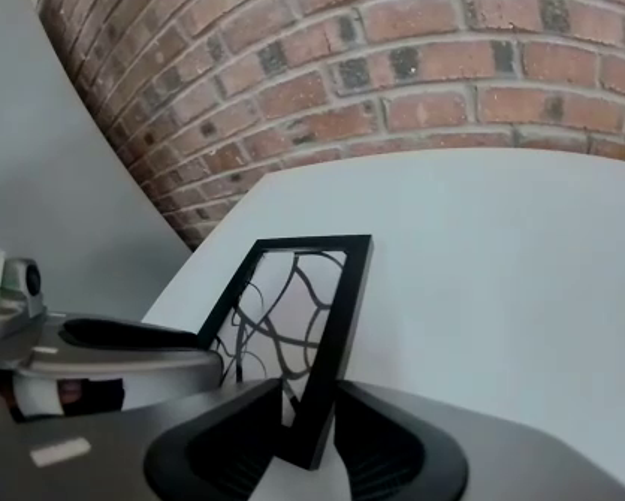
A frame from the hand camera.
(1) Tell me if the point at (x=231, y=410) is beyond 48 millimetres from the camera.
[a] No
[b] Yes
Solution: [b] Yes
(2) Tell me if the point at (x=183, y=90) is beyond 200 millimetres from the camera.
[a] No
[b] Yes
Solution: [b] Yes
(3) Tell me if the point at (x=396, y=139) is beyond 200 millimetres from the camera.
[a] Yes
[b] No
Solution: [a] Yes
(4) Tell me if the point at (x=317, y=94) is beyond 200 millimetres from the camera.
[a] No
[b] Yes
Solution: [b] Yes
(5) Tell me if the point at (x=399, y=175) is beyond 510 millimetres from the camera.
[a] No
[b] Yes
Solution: [a] No
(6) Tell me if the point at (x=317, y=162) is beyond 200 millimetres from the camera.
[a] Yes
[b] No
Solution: [a] Yes
